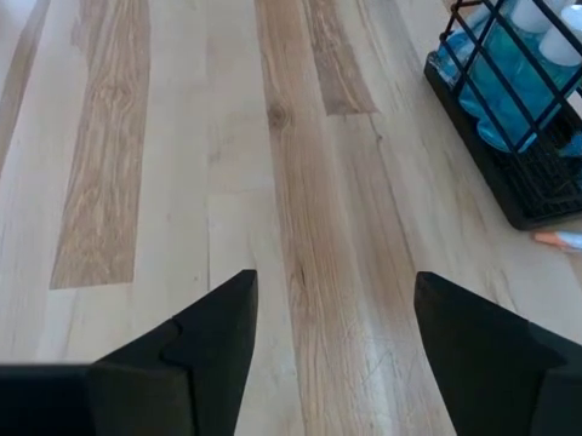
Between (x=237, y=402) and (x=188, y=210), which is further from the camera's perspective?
(x=188, y=210)

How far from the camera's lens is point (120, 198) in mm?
253

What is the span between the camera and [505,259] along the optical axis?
0.778ft

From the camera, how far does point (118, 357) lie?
63 millimetres

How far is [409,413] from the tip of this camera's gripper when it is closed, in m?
0.13

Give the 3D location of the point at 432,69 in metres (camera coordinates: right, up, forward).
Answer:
(0.109, 0.115, 0.301)

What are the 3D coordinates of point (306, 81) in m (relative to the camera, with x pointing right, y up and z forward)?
(0.012, 0.107, 0.308)

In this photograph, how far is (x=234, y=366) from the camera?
0.08m

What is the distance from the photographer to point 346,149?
0.28m

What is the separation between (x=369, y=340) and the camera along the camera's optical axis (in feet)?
0.70

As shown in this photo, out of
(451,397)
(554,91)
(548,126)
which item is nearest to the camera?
(451,397)

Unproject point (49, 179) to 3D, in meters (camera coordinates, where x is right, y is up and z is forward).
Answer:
(-0.158, 0.025, 0.259)

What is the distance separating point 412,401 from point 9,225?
255mm

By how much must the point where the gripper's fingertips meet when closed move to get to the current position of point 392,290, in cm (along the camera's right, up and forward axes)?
(4.6, -2.3, 11.8)

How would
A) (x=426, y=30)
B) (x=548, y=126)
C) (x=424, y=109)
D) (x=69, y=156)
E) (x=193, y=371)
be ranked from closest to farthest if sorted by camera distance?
(x=193, y=371) → (x=548, y=126) → (x=69, y=156) → (x=424, y=109) → (x=426, y=30)

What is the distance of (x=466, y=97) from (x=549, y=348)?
252mm

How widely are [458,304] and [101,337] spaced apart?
194 mm

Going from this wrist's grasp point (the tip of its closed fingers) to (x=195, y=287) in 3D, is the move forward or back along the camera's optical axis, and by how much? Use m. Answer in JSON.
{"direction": "forward", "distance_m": 0.116}

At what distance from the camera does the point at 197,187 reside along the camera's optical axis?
0.847ft

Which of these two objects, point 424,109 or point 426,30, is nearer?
point 424,109

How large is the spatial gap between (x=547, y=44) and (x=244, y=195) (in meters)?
0.19

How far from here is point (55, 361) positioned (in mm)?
204

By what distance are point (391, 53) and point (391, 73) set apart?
0.02 meters

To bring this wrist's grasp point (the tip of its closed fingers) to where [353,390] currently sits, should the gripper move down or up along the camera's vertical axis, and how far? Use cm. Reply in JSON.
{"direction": "down", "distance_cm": 7.0}

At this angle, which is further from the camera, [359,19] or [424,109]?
[359,19]

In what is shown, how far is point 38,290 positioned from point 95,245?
0.04m

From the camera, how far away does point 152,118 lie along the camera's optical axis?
11.27 inches
